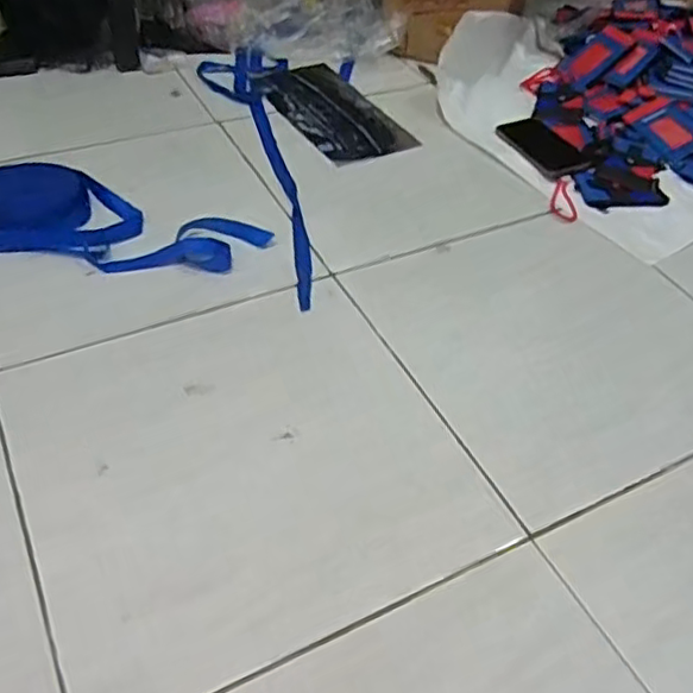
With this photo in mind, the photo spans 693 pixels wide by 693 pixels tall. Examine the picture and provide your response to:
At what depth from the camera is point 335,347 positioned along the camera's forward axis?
31.64 inches

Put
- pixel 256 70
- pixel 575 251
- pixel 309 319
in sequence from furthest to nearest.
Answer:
pixel 256 70 → pixel 575 251 → pixel 309 319

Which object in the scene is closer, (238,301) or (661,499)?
(661,499)

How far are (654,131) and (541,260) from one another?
40.3 centimetres

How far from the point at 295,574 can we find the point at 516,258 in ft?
1.669

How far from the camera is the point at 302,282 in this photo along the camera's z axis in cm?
88.3

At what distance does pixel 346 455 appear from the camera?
0.706 meters

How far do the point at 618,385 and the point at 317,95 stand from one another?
0.708m

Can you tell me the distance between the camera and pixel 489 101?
1.181m

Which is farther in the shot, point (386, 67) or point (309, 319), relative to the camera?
point (386, 67)

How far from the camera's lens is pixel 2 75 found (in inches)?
45.25

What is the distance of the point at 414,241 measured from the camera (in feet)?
3.088

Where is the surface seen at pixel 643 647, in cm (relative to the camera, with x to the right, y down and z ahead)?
(24.7, 25.0, 59.1)

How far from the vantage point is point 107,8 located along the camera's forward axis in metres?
1.161

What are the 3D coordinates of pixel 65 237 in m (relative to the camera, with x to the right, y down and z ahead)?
(-0.353, -0.138, 0.903)

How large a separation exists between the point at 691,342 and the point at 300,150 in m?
0.609

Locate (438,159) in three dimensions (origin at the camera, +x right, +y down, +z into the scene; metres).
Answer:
(0.140, -0.285, 1.088)

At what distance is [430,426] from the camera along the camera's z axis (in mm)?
735

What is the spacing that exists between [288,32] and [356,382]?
2.757 feet

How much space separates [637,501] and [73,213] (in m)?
0.754

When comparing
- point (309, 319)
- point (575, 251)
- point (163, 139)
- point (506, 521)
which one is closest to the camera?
point (506, 521)

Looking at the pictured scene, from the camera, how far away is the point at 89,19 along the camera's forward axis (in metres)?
1.158

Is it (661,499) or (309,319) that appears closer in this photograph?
(661,499)
